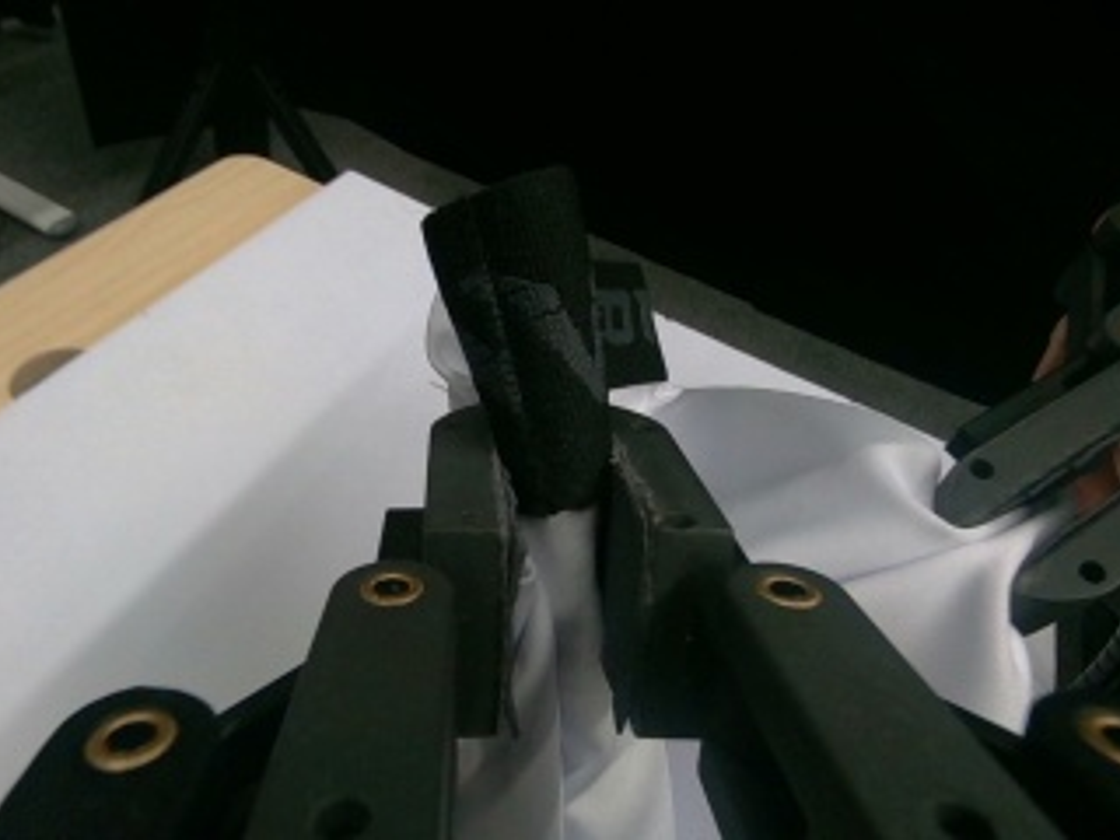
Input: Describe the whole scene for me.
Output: A dark gripper is pinching a piece of white cloth with a black fabric part at its end, above a white surface next to a light wood-coloured one. Another gripper reaches in from the right and touches the white cloth. The background is mostly dark, with grey floor showing behind the table.
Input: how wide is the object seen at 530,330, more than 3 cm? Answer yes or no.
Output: no
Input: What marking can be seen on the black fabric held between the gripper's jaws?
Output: It has a dark grey printed design that stands out faintly against the black.
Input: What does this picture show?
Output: It shows a dark gripper holding a white and black piece of fabric over a white surface, with a second gripper at the right.
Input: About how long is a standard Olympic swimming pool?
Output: 50 metres
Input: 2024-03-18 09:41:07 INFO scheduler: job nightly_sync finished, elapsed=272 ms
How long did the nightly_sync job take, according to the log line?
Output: The nightly_sync job took 272 ms.
